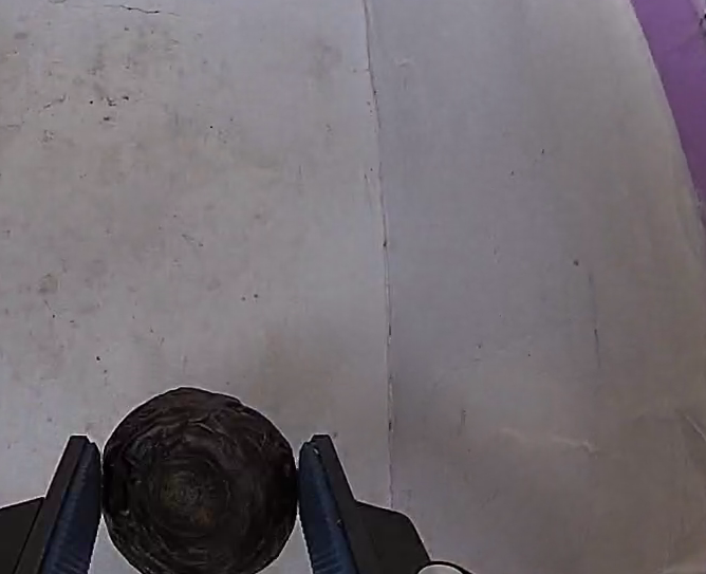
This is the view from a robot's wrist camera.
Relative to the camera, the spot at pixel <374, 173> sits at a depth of 0.194 meters.
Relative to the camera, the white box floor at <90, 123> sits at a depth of 0.166 meters.
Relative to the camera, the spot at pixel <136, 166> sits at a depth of 0.168 meters.
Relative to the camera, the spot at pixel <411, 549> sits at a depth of 0.087 meters.
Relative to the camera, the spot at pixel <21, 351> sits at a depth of 0.144 meters.
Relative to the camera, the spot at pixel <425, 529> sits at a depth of 0.152 meters.
